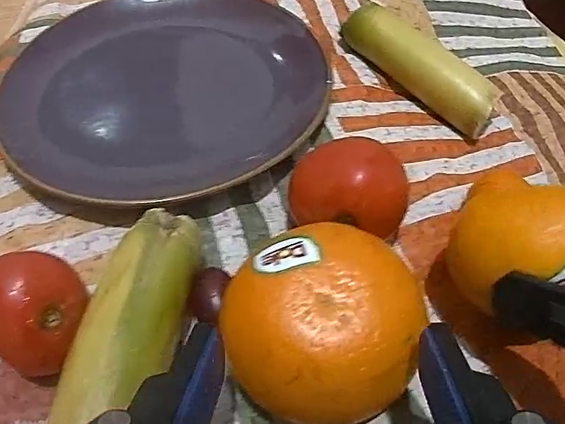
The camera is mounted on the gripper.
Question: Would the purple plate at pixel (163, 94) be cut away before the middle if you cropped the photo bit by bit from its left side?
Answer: yes

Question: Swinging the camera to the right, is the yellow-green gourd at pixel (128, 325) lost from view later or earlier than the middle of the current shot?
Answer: earlier

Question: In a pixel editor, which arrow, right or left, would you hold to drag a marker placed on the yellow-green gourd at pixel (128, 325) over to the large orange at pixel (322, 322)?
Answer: right

